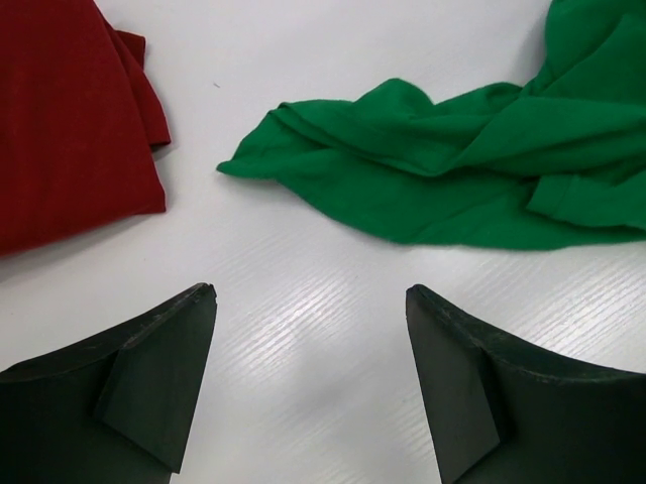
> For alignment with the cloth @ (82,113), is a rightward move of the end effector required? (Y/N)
N
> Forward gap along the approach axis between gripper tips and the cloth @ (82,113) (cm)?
17.1 centimetres
